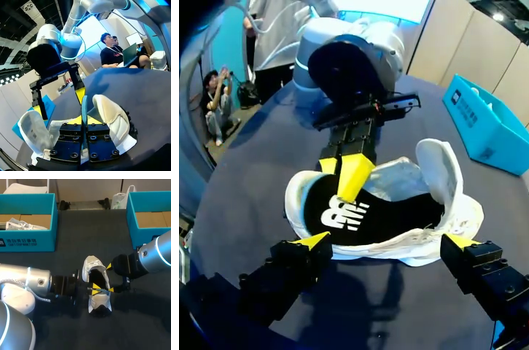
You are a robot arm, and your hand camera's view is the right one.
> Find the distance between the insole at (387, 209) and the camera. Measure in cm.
17.3 cm
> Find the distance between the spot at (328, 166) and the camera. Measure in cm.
15.2 cm
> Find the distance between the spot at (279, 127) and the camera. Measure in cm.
33.6 cm
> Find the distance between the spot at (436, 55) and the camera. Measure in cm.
127.1 cm
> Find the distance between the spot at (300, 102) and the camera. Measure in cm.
40.6 cm
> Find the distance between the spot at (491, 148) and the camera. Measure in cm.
27.6 cm
